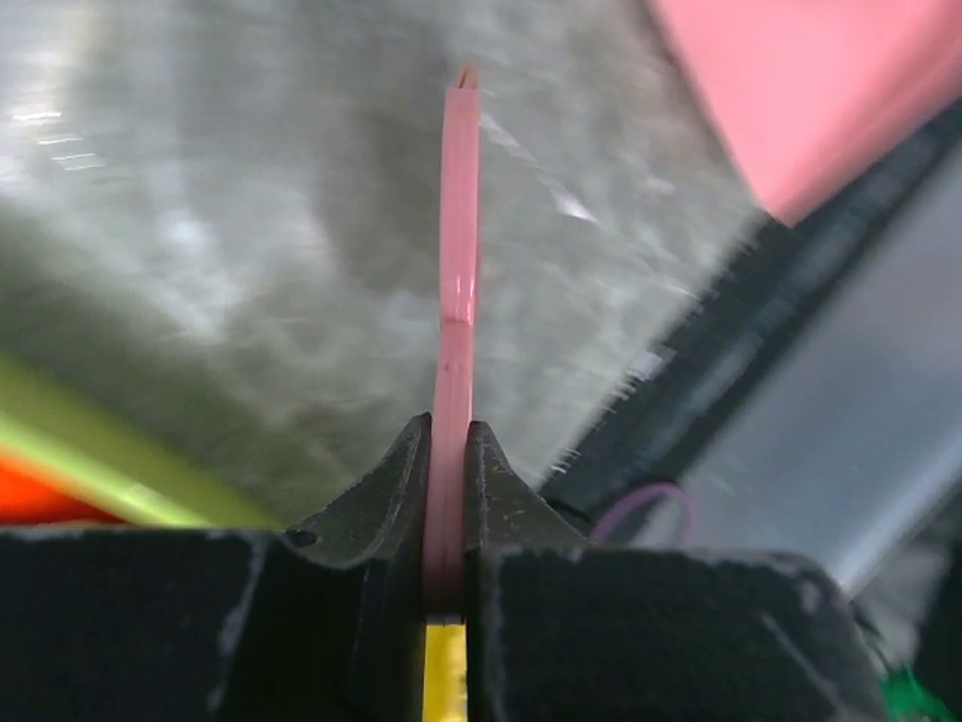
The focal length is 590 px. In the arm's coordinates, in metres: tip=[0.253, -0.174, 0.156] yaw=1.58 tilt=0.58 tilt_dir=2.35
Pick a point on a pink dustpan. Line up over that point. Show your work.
Pink dustpan: pixel (809, 86)
Spot straight below the gripper: (331, 263)
Offset right in the image ≈ 0.239 m
Offset up in the image ≈ 0.071 m
Image right, in the arm's axes = (cos(yaw), sin(yaw)) = (cos(1.58), sin(1.58)) = (-0.009, 1.000)
Image up, in the arm's axes = (-sin(yaw), cos(yaw)) = (-1.000, -0.009)
Move = offset right · image right + offset up · image up = 0.239 · (-0.009, 1.000) + 0.071 · (-1.000, -0.009) = (-0.073, 0.238) m
Target = tip + move = (0.253, -0.174) + (-0.073, 0.238) = (0.180, 0.064) m
Distance to move = √((-0.073)² + 0.238²) = 0.249 m
Lined up already (within 0.02 m)? 0.249 ≥ 0.02, so no
